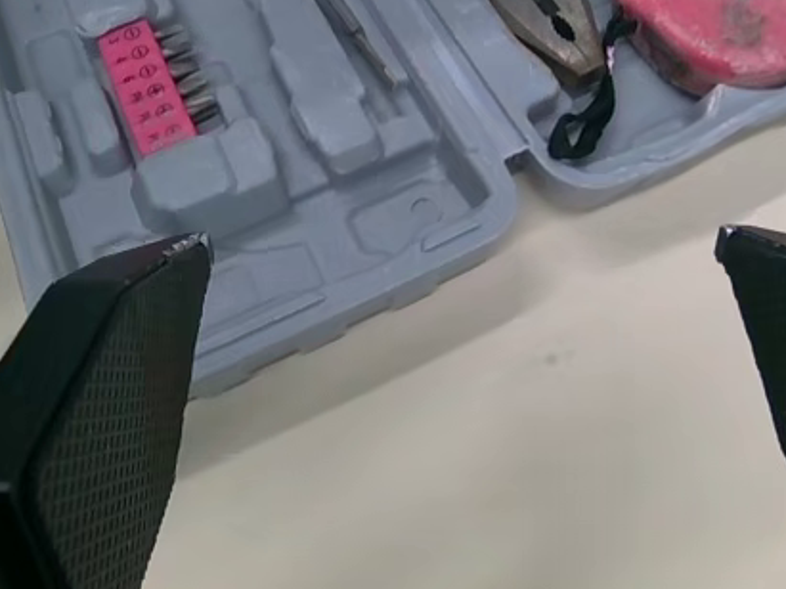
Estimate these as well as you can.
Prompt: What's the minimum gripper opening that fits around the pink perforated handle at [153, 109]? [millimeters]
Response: about 16 millimeters

